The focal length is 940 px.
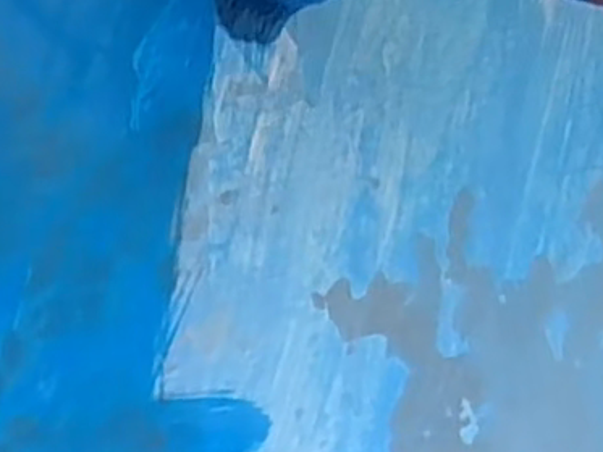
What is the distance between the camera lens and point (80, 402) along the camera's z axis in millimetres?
409

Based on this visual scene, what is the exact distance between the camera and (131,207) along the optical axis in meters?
0.41

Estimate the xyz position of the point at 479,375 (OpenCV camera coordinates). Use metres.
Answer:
(0.100, 0.084, 0.539)

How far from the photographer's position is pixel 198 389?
440 millimetres

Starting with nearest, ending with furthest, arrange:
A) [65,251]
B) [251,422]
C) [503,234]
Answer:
[65,251] → [251,422] → [503,234]

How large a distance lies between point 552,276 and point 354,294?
5.77 inches

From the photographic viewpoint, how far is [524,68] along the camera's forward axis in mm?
548

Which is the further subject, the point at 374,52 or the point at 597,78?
the point at 597,78

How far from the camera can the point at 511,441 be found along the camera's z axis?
1.823ft

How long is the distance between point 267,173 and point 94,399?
131 mm

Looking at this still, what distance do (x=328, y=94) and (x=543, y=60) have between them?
158mm

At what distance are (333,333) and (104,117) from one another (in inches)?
6.42

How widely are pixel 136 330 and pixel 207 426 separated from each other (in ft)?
0.20

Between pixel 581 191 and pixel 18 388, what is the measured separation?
1.167ft

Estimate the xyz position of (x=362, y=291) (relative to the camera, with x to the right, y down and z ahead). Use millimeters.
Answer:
(32, 33, 489)

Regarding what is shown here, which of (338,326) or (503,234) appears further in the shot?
(503,234)

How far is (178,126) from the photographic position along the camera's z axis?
0.43 meters

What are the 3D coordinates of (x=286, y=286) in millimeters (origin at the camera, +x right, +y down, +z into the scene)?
(-7, 29, 464)

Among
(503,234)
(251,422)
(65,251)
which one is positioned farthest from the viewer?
(503,234)

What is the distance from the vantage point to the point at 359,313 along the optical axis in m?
0.49

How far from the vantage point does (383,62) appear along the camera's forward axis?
19.26 inches

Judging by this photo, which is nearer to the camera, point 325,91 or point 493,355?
point 325,91

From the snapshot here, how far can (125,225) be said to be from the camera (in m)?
0.41
